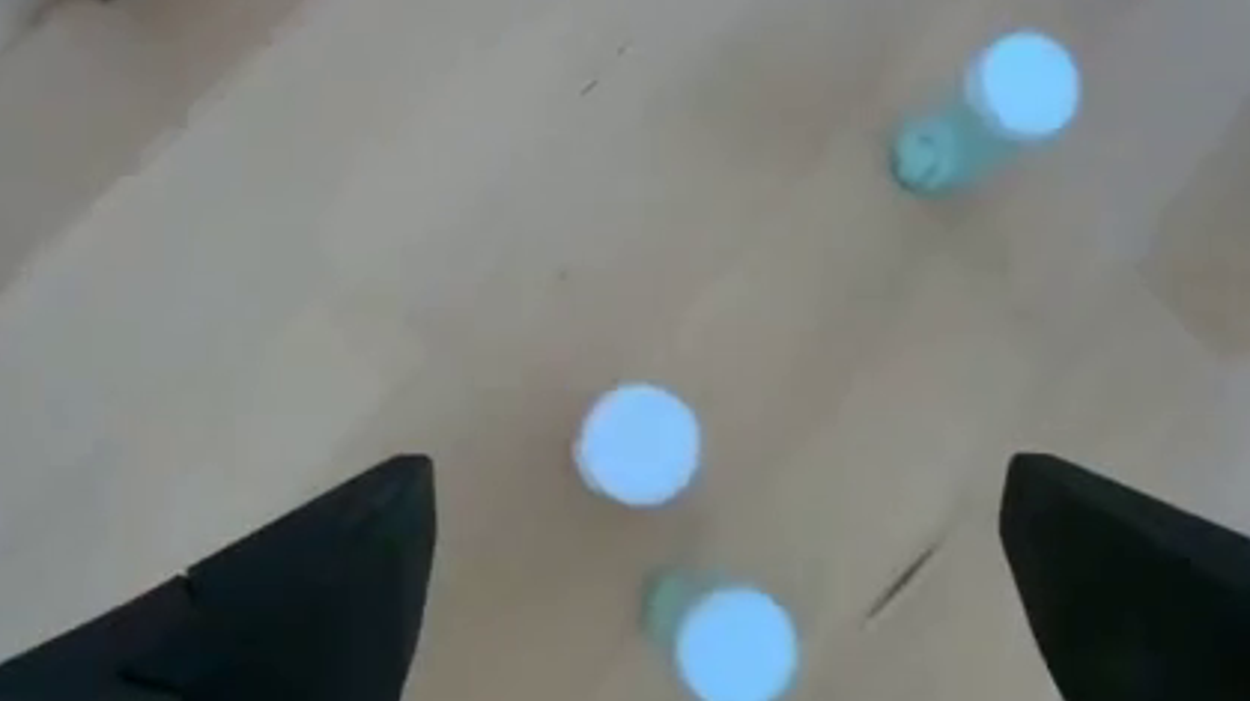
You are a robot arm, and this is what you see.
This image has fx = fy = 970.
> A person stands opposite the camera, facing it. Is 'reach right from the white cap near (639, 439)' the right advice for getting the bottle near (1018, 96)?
no
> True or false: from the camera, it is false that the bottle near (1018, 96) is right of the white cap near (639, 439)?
false
